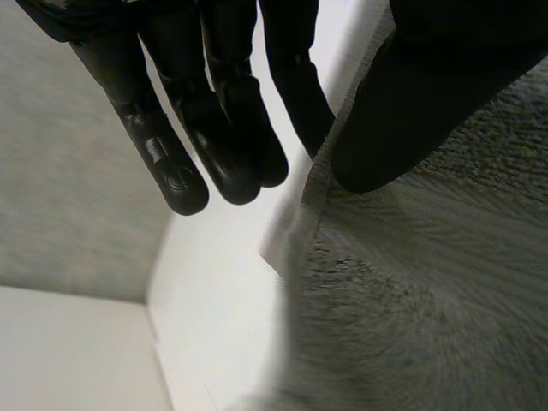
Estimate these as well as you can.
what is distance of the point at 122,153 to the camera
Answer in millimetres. 628
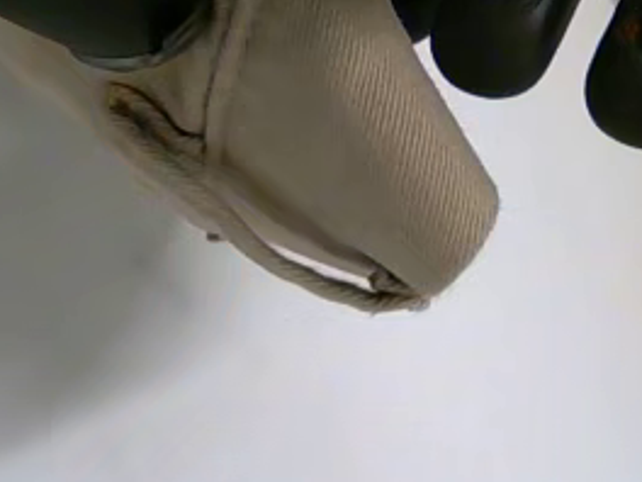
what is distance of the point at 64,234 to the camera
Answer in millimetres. 336
